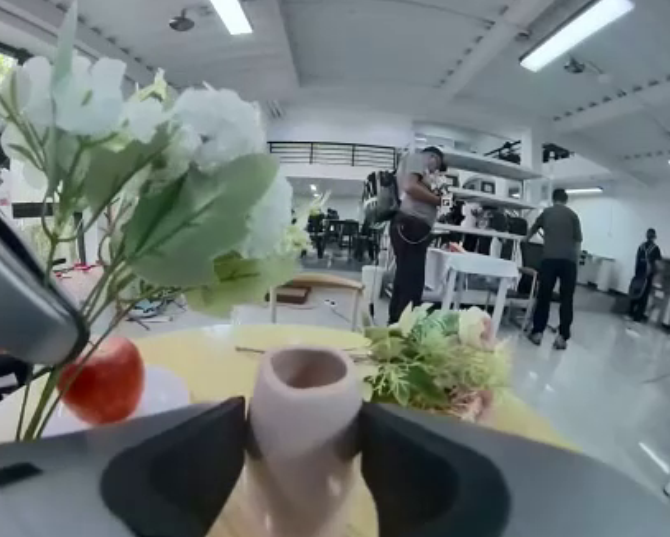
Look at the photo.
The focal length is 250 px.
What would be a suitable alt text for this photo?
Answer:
A gripper holds a pale vase over a yellow table with artificial-looking flowers, while people stand in a bright workspace behind.
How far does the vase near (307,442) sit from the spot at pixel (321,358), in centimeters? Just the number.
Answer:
3.5
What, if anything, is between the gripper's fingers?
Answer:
The gripper's fingers are on either side of a pale, smooth vase with an open top.
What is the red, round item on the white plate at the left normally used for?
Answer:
It is a piece of fruit, normally used as food, though this one could be a decorative imitation.
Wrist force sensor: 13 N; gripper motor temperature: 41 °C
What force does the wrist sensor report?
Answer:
The wrist force sensor reports 13 N.
